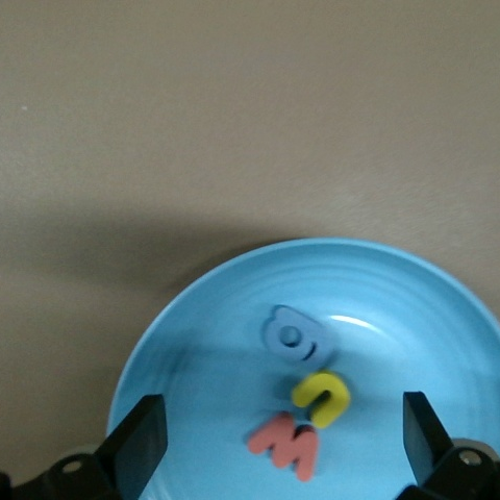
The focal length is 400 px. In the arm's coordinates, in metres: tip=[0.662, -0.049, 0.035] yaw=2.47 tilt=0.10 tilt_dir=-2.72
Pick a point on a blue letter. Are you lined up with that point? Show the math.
Blue letter: pixel (294, 338)
Going straight down, the gripper lands at: (285, 371)
Offset right in the picture ~ 0.004 m
Offset up in the picture ~ 0.017 m
Picture right, in the arm's axes = (cos(yaw), sin(yaw)) = (cos(2.47), sin(2.47)) = (-0.783, 0.622)
Picture up, in the arm's axes = (-sin(yaw), cos(yaw)) = (-0.622, -0.783)
Move = offset right * picture right + offset up * picture up = 0.004 * (-0.783, 0.622) + 0.017 * (-0.622, -0.783) = (-0.014, -0.011) m
Target = tip + move = (0.662, -0.049) + (-0.014, -0.011) = (0.648, -0.060) m
Length of the move = sqrt((-0.014)**2 + (-0.011)**2) = 0.018 m
Lined up (within 0.02 m)? 0.018 < 0.02, so yes
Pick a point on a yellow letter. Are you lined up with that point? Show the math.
Yellow letter: pixel (322, 400)
Going straight down, the gripper lands at: (285, 371)
Offset right in the picture ~ 0.018 m
Offset up in the picture ~ -0.014 m
Picture right, in the arm's axes = (cos(yaw), sin(yaw)) = (cos(2.47), sin(2.47)) = (-0.783, 0.622)
Picture up, in the arm's axes = (-sin(yaw), cos(yaw)) = (-0.622, -0.783)
Move = offset right * picture right + offset up * picture up = 0.018 * (-0.783, 0.622) + (-0.014) * (-0.622, -0.783) = (-0.005, 0.022) m
Target = tip + move = (0.662, -0.049) + (-0.005, 0.022) = (0.657, -0.027) m
Length of the move = sqrt((-0.005)**2 + 0.022**2) = 0.023 m
Lined up (within 0.02 m)? 0.023 >= 0.02, so no
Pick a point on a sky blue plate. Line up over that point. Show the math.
Sky blue plate: pixel (445, 345)
Going straight down, the gripper lands at: (285, 371)
Offset right in the picture ~ 0.077 m
Offset up in the picture ~ 0.013 m
Picture right, in the arm's axes = (cos(yaw), sin(yaw)) = (cos(2.47), sin(2.47)) = (-0.783, 0.622)
Picture up, in the arm's axes = (-sin(yaw), cos(yaw)) = (-0.622, -0.783)
Move = offset right * picture right + offset up * picture up = 0.077 * (-0.783, 0.622) + 0.013 * (-0.622, -0.783) = (-0.068, 0.038) m
Target = tip + move = (0.662, -0.049) + (-0.068, 0.038) = (0.594, -0.011) m
Length of the move = sqrt((-0.068)**2 + 0.038**2) = 0.078 m
Lined up to begin with (within 0.02 m)? 0.078 >= 0.02, so no
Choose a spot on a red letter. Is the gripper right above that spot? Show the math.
Red letter: pixel (285, 443)
Going straight down, the gripper lands at: (285, 371)
Offset right in the picture ~ 0.000 m
Offset up in the picture ~ -0.033 m
Picture right, in the arm's axes = (cos(yaw), sin(yaw)) = (cos(2.47), sin(2.47)) = (-0.783, 0.622)
Picture up, in the arm's axes = (-sin(yaw), cos(yaw)) = (-0.622, -0.783)
Move = offset right * picture right + offset up * picture up = 0.000 * (-0.783, 0.622) + (-0.033) * (-0.622, -0.783) = (0.021, 0.026) m
Target = tip + move = (0.662, -0.049) + (0.021, 0.026) = (0.683, -0.023) m
Length of the move = sqrt(0.021**2 + 0.026**2) = 0.033 m
Lined up (within 0.02 m)? 0.033 >= 0.02, so no
